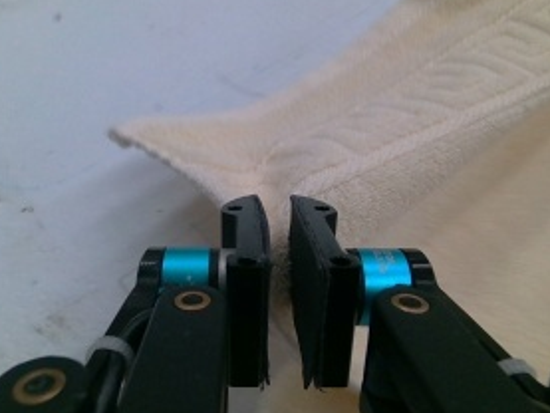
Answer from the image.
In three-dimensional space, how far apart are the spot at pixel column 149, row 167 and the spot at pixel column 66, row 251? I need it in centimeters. approx 5.4 centimeters
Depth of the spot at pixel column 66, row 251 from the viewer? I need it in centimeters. Approximately 16.8 centimeters.
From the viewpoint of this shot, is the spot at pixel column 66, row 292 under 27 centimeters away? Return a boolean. True
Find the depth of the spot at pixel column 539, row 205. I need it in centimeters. Close to 22.4 centimeters.
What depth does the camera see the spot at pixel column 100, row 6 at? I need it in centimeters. Its depth is about 26.4 centimeters.
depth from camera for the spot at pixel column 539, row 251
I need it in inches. The spot at pixel column 539, row 251 sits about 8.2 inches away.
